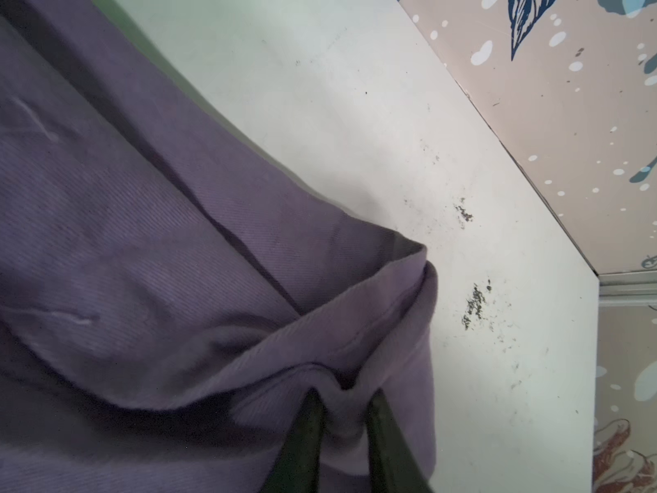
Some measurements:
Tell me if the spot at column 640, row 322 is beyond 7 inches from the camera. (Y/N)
Y

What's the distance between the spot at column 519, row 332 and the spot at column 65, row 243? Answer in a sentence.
The distance separating the spot at column 519, row 332 and the spot at column 65, row 243 is roughly 15.2 inches.

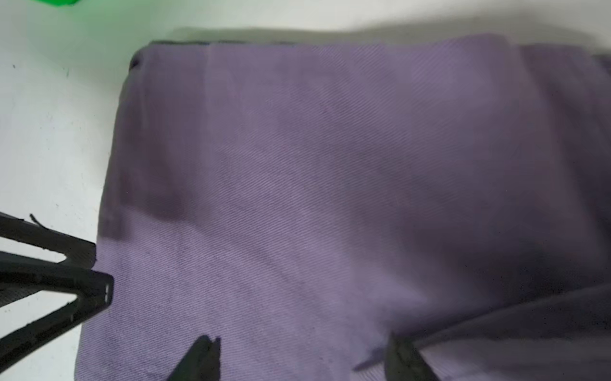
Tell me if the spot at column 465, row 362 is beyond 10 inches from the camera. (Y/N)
N

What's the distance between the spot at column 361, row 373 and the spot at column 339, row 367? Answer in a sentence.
The distance separating the spot at column 361, row 373 and the spot at column 339, row 367 is roughly 0.9 inches.

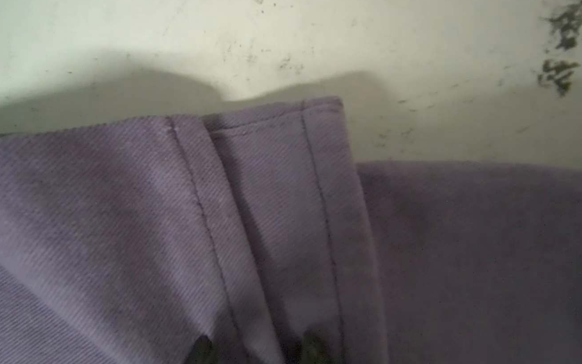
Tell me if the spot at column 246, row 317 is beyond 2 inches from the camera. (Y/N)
Y

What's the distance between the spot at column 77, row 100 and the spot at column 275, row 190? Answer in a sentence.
The distance separating the spot at column 77, row 100 and the spot at column 275, row 190 is roughly 4.0 inches.

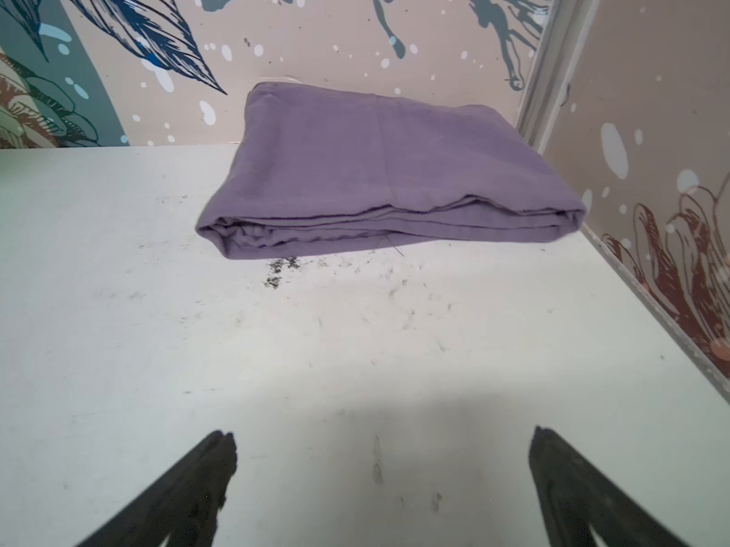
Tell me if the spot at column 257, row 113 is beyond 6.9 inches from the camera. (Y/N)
Y

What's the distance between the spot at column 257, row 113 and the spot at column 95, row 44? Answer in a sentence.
The distance separating the spot at column 257, row 113 and the spot at column 95, row 44 is roughly 8.5 inches.

